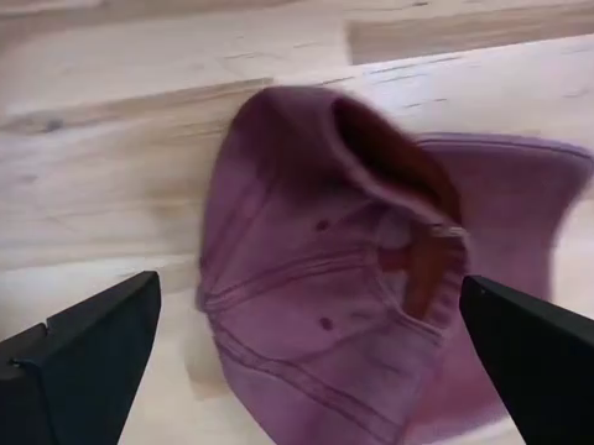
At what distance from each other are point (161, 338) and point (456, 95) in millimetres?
214

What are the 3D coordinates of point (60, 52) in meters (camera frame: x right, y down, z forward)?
(-0.106, -0.076, 0.176)

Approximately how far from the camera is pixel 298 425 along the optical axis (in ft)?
0.722

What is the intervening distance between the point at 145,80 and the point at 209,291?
0.108 m

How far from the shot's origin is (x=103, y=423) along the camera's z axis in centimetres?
7.8

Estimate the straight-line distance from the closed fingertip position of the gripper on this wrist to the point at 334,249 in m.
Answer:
0.109

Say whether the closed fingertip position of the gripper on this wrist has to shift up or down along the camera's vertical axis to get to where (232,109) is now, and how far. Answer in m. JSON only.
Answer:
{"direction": "up", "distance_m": 0.076}

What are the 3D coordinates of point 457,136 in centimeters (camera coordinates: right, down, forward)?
(8.6, -4.6, 21.7)

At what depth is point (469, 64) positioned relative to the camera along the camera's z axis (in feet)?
0.722

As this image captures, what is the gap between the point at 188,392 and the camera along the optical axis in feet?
0.789

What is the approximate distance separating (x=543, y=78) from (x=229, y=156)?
18.5 cm

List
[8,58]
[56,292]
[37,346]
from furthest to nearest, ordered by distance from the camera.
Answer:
[56,292]
[8,58]
[37,346]

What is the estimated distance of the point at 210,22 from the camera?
0.186 meters

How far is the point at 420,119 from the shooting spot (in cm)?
22.3

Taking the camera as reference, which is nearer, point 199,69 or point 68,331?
point 68,331

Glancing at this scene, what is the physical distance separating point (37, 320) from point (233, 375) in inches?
4.27

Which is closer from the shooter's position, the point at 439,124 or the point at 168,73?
the point at 168,73

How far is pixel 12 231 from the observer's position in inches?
7.60

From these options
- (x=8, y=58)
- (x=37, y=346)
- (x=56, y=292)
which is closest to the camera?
(x=37, y=346)

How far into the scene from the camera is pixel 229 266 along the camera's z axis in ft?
0.677

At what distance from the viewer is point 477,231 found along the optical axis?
0.229 metres

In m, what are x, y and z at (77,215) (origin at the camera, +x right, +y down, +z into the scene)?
(-0.110, -0.003, 0.197)

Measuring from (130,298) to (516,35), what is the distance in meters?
0.238

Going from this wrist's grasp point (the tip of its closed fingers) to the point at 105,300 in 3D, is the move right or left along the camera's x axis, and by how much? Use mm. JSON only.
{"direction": "left", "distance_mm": 48}

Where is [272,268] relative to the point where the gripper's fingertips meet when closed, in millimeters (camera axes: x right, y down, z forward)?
(-20, 5, 104)

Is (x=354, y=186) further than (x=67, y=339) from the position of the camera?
Yes

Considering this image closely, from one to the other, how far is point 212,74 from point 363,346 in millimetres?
163
